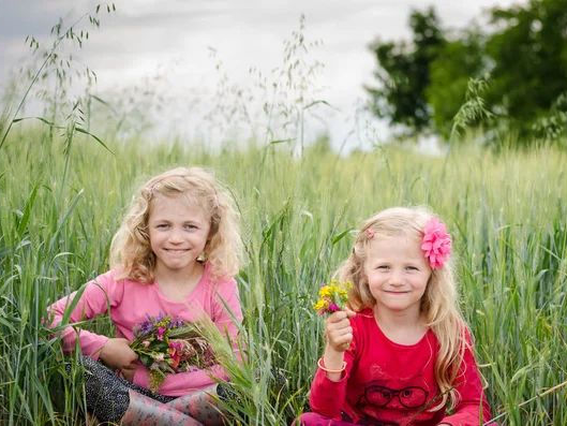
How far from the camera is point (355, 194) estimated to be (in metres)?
3.05

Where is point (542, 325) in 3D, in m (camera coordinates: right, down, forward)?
(0.84, 0.36, 2.42)

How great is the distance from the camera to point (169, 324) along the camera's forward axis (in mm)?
2395

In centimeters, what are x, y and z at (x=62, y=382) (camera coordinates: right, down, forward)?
(-69, 53, 235)

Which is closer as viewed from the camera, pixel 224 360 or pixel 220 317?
pixel 224 360

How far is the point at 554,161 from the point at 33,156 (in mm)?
2741

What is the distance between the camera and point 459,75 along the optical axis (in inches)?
895

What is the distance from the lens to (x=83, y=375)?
2.23 meters

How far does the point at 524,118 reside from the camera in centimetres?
1624

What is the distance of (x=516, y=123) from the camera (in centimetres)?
1591

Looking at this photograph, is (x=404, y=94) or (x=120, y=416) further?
(x=404, y=94)

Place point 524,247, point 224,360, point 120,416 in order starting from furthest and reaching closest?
point 524,247 > point 120,416 > point 224,360

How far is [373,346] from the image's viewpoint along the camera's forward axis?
2.17 meters

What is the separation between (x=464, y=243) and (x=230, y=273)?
1.00m

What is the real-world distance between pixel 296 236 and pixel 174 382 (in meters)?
0.62

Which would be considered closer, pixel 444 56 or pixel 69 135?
pixel 69 135

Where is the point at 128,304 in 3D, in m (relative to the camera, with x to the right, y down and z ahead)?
(-0.51, 0.30, 2.48)

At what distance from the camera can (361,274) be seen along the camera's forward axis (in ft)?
7.44

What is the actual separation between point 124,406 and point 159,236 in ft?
1.77

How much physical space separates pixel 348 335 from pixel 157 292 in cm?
86

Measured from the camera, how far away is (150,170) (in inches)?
137

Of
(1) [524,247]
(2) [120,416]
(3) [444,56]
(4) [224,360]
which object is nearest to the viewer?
(4) [224,360]

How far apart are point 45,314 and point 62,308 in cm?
11
